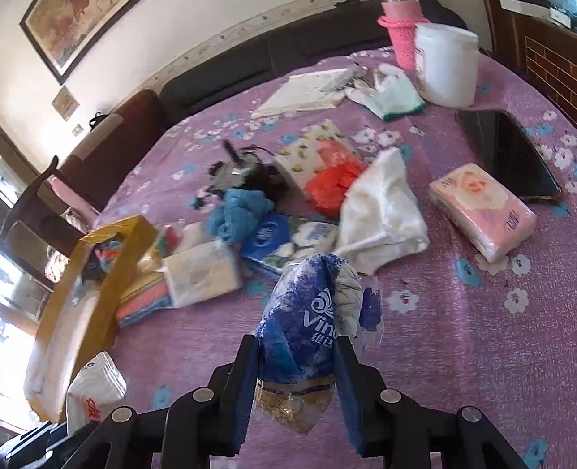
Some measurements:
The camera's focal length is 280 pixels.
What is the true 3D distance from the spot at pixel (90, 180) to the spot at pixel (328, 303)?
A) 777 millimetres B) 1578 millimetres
B
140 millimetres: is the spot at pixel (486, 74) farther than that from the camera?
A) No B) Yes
B
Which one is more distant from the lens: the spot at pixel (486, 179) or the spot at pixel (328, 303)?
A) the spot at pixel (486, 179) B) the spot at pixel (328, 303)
A
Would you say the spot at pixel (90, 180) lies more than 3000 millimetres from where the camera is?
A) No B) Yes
A
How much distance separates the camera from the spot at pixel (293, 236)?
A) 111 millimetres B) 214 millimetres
B
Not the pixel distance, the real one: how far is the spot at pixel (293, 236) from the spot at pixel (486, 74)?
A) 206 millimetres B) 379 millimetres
B
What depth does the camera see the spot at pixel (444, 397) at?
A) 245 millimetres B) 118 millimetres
B
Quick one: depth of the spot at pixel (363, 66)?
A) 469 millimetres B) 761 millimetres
A
